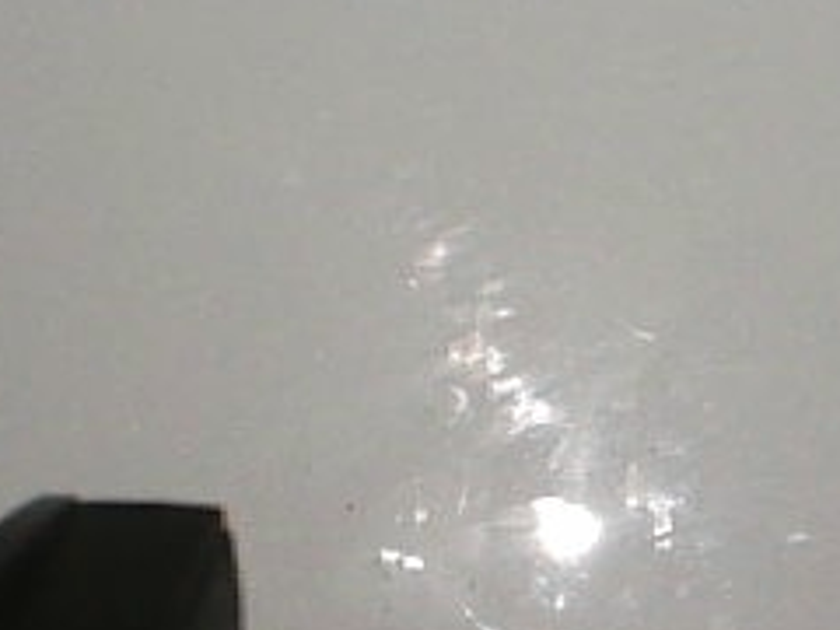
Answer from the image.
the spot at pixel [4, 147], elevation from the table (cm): 0.0
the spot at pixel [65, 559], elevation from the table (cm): 25.5
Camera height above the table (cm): 34.6
